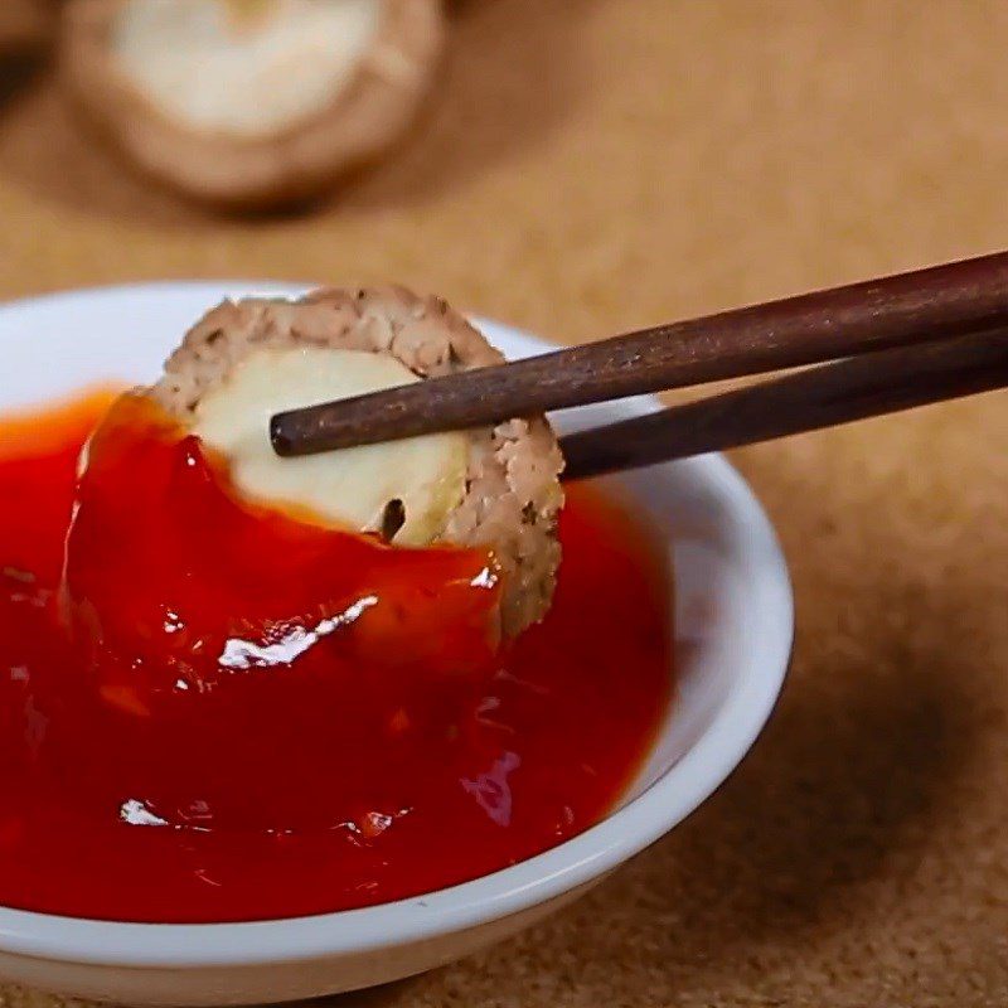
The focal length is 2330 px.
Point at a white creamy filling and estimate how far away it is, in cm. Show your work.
Position in the image: (334, 470)
Edge pixels: (213, 389), (458, 503)
Apparent size = sqrt((458 - 213)^2 + (503 - 389)^2) = 270 px
Actual size: about 2.2 cm
Depth = focal length * actual size / apparent size = 2330 * 2.2 / 270 = 19.0 cm
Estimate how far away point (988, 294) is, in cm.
16.7
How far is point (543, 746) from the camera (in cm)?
19.2
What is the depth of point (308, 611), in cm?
18.0
